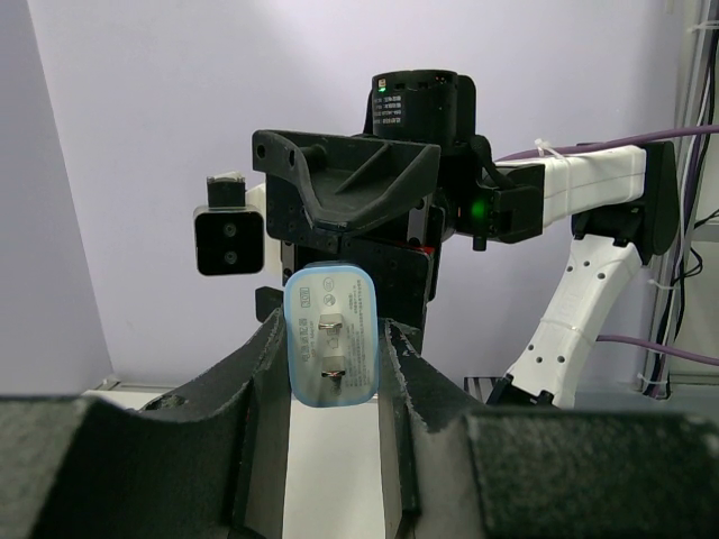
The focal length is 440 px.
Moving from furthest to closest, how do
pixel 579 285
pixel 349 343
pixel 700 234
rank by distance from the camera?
1. pixel 700 234
2. pixel 579 285
3. pixel 349 343

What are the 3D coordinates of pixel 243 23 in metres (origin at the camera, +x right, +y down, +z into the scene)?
(-0.179, -0.390, 0.682)

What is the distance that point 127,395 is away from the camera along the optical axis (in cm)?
79.6

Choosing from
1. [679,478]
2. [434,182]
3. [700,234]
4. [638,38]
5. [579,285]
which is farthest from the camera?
[700,234]

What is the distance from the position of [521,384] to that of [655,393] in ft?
1.31

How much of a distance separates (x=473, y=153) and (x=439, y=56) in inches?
17.19

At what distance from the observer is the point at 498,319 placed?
758 mm

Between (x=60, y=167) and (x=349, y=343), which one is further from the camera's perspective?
(x=60, y=167)

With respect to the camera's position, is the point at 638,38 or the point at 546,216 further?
the point at 638,38

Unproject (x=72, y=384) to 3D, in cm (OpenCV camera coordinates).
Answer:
(-52.4, 20.6, 79.8)

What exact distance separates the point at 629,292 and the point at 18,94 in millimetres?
1031

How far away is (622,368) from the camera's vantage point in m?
0.75

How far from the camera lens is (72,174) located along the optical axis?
79.1cm

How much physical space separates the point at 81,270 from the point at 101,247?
56mm

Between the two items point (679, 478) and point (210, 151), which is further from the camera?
point (210, 151)

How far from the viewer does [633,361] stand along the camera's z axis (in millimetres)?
747

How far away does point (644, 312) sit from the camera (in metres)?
0.70

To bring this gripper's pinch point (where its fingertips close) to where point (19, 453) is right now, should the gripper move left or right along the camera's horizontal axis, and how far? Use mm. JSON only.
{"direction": "left", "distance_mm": 18}

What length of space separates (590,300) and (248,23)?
0.63m

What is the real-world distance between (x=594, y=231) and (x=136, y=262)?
0.76 metres

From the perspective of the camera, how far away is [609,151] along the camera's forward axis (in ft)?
1.40

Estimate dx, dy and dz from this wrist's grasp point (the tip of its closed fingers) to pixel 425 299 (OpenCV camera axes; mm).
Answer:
(39, -4, 68)

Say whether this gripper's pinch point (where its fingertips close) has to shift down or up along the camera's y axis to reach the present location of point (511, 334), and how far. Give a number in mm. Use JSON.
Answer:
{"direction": "down", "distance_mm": 89}

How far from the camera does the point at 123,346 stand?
885 mm

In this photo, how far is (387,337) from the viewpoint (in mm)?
130

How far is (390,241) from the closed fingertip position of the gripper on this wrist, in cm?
8.4

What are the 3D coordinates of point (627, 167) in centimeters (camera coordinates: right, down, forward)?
(26.3, -10.2, 42.5)
